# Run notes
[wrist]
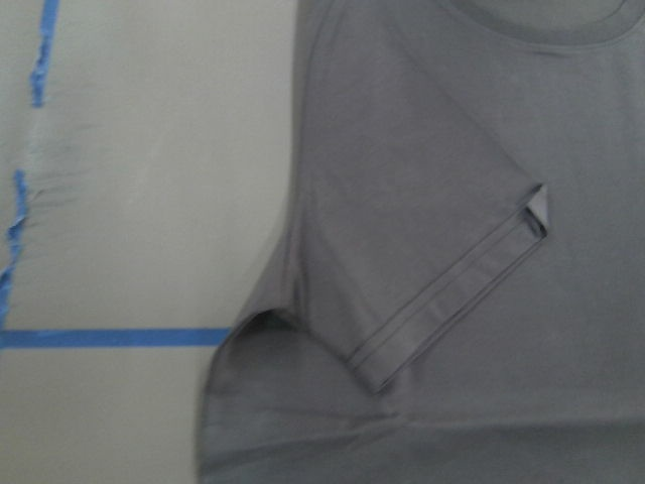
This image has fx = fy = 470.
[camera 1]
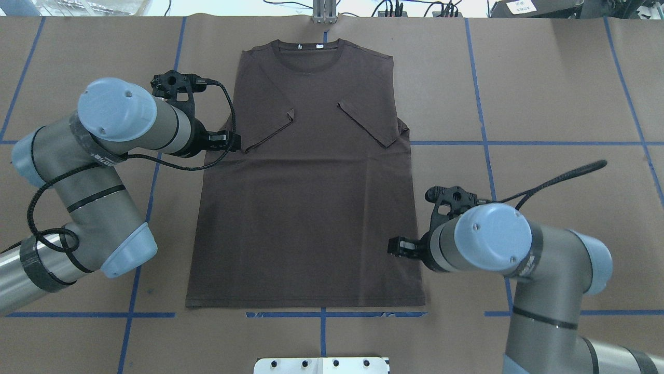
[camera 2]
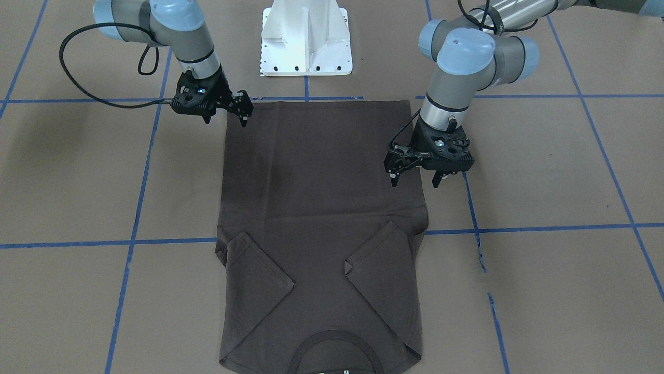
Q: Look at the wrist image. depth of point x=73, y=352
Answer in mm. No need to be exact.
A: The camera is 253 millimetres from point x=73, y=352.
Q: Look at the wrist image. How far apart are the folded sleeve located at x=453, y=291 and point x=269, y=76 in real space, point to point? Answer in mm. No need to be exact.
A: Just about 184 millimetres.
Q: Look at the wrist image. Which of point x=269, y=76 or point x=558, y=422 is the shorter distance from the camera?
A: Should be point x=558, y=422.
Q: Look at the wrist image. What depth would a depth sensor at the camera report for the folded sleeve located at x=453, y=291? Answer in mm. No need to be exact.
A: I'd estimate 278 millimetres.
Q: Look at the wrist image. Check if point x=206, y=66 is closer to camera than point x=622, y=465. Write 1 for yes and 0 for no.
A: 0
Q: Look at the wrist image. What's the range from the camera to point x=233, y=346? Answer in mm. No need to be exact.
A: Looks like 260 millimetres.
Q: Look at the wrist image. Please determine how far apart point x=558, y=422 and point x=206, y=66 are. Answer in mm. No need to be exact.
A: It comes to 306 millimetres.
